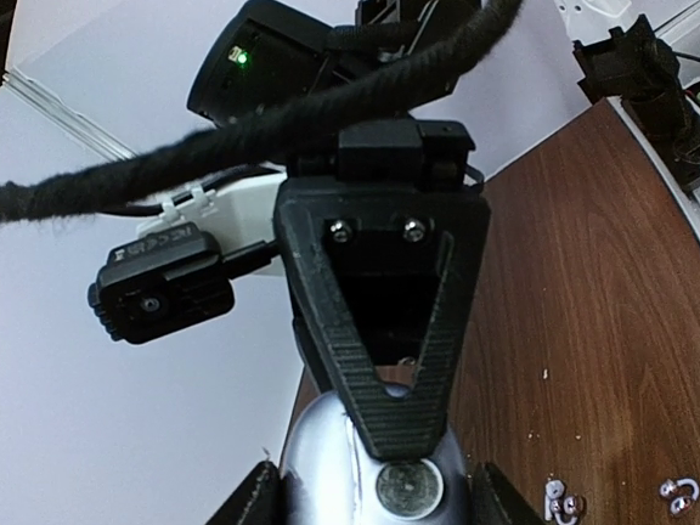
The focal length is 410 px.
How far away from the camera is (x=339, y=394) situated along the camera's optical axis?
0.091 m

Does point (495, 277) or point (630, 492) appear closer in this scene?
point (630, 492)

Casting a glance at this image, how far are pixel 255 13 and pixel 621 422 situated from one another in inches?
14.54

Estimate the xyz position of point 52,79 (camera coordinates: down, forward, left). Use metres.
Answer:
(-0.405, 0.684, 0.661)

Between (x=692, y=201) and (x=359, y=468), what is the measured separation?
0.403 meters

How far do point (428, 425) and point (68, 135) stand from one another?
973mm

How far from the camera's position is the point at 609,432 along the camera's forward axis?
10.35 inches

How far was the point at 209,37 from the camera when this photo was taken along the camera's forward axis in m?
0.600

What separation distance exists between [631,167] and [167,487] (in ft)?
2.636

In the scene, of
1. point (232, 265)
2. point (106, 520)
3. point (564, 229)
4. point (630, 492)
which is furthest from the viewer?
point (106, 520)

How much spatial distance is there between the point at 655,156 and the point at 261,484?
0.485 metres

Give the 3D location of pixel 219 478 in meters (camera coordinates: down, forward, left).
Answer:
(0.369, 0.616, 0.230)

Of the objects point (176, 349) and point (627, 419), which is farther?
point (176, 349)

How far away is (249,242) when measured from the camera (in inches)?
6.19

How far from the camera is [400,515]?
0.076m

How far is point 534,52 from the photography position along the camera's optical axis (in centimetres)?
51.6

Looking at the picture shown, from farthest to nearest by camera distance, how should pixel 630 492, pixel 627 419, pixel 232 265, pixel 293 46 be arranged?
pixel 627 419
pixel 630 492
pixel 293 46
pixel 232 265

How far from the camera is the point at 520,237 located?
0.490 m

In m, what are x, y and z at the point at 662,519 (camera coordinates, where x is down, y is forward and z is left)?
(0.178, 0.185, -0.215)

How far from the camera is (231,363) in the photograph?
747 millimetres

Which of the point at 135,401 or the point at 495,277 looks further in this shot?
the point at 135,401

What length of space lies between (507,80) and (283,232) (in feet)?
1.908

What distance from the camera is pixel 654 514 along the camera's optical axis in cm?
19.3
